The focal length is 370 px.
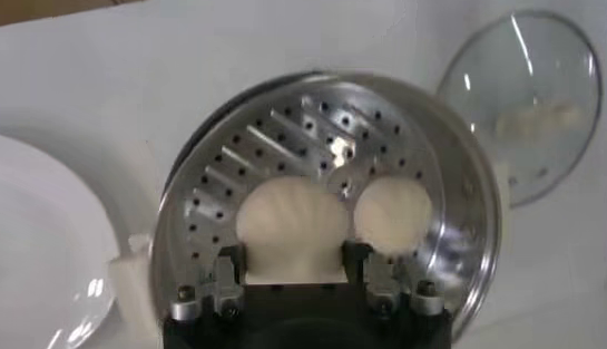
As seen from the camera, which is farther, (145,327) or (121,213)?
(121,213)

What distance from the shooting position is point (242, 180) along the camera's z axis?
1.109ft

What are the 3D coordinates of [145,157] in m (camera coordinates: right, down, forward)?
(-0.200, -0.021, 0.452)

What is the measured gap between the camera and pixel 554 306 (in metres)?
0.683

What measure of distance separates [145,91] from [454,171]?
14.09 inches

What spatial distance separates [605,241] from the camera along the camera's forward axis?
0.686m

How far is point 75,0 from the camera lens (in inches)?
38.37

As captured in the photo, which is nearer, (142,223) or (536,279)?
(142,223)

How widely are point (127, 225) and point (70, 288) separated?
4.34 inches

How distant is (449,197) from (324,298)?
263mm

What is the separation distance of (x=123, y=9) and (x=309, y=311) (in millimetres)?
409

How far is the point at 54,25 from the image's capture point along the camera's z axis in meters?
0.392

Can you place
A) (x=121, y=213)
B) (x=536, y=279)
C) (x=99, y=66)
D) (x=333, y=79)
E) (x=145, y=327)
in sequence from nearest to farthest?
(x=333, y=79)
(x=145, y=327)
(x=99, y=66)
(x=121, y=213)
(x=536, y=279)

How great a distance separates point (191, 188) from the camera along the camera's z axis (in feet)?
1.078

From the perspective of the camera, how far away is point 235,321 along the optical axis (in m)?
0.144

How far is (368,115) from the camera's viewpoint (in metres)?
0.353

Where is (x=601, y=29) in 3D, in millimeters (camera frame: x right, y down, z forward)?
(452, -219, 572)

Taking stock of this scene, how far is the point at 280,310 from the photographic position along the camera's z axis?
150 mm

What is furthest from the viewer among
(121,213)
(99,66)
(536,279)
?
(536,279)

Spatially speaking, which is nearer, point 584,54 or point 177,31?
point 177,31

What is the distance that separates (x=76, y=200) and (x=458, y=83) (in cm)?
53.1

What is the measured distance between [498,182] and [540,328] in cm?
45.1

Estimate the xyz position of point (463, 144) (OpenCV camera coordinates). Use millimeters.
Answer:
(133, -25, 310)
